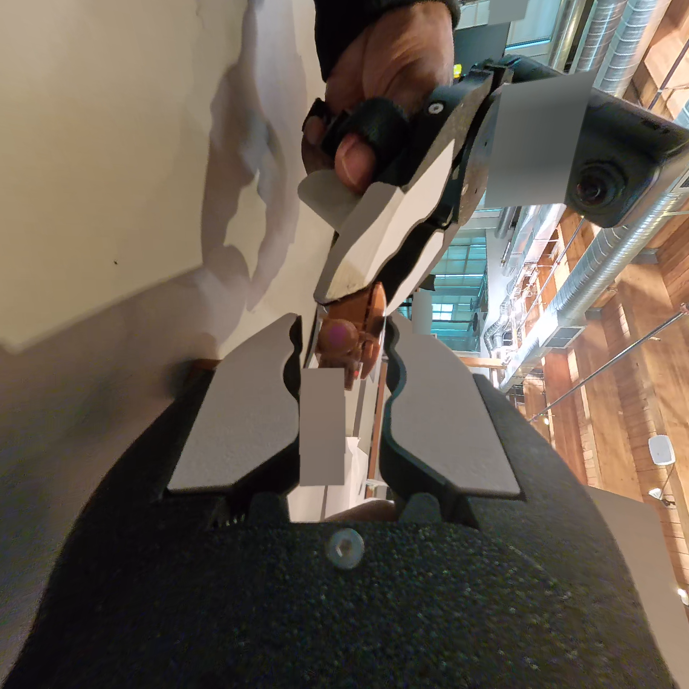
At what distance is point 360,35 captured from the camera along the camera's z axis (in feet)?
0.54

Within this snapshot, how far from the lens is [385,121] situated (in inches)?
5.01

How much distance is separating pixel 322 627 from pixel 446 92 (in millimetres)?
172

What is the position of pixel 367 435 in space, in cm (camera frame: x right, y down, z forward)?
(4.5, 18.1, 60.9)

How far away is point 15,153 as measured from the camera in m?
0.08

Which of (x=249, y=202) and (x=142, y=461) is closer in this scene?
(x=142, y=461)

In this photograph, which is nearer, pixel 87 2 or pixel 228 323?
pixel 87 2

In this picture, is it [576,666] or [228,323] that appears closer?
[576,666]

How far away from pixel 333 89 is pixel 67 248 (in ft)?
0.57

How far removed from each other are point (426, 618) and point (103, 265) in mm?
127

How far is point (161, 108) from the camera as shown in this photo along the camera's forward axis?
0.12m

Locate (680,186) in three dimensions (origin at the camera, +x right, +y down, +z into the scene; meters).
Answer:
(2.404, -1.137, 2.159)

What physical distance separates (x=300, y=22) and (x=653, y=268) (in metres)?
4.82

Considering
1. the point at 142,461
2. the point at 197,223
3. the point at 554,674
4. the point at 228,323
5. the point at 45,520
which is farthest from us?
the point at 228,323

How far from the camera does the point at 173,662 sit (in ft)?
0.13

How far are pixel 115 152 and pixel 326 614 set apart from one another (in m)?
0.14

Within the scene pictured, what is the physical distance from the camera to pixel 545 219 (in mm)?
4941

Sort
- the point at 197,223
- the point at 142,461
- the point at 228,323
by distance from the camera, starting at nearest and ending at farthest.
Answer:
1. the point at 142,461
2. the point at 197,223
3. the point at 228,323

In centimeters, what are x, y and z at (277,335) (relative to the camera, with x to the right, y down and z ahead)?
(-2.4, -0.4, 10.9)

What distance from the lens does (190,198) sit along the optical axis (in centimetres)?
13.5

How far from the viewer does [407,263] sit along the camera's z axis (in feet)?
0.56

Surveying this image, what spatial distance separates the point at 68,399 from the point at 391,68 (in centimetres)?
19.5

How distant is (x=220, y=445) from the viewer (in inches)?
2.78
